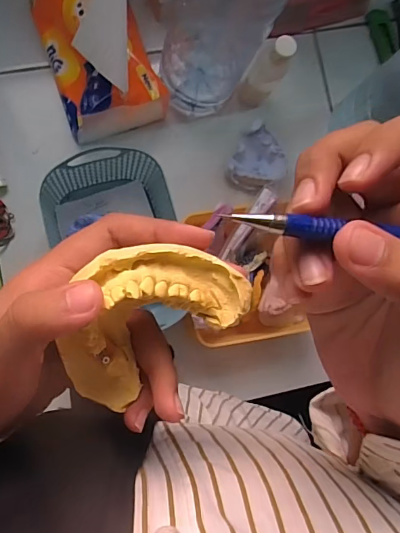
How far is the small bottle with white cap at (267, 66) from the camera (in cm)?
45.9
